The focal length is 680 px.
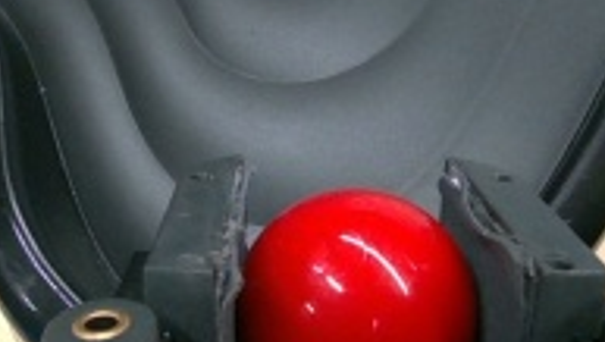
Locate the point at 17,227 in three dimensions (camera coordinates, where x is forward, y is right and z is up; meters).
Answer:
(0.126, -0.054, -0.011)

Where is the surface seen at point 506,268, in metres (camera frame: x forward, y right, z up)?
(0.083, 0.025, -0.012)

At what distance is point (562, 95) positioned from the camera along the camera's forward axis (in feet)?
0.505

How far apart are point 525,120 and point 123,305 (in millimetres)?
111

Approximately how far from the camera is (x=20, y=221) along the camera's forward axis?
127 mm

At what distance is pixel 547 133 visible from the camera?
0.154 meters

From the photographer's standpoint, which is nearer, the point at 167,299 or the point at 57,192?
the point at 167,299

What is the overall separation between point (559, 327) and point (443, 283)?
0.016 meters

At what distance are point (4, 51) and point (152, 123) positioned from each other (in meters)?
0.038

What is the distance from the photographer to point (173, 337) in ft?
0.249

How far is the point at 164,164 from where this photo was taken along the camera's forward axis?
16.9cm

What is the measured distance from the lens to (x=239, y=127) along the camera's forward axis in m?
0.172

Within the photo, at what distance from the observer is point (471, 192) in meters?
0.100

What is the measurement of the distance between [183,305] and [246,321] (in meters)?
0.018

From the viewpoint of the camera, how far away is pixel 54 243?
0.430 ft

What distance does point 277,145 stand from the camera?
0.557 feet

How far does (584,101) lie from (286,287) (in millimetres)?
96

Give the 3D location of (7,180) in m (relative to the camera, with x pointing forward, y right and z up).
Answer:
(0.132, -0.058, -0.002)
